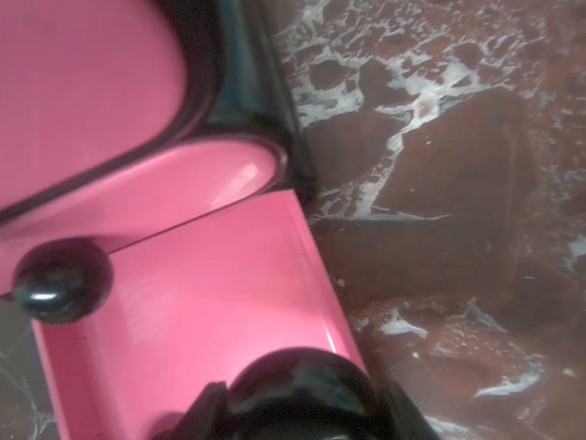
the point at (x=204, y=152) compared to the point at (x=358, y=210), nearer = the point at (x=204, y=152)
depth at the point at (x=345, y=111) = 19.6 centimetres
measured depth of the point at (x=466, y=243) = 16.7 centimetres
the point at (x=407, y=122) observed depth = 18.5 centimetres
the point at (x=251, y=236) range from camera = 18.4 centimetres
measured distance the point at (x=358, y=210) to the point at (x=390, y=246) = 2.8 centimetres
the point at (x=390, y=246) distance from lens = 17.7 centimetres
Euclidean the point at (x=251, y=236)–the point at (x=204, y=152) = 10.4 centimetres
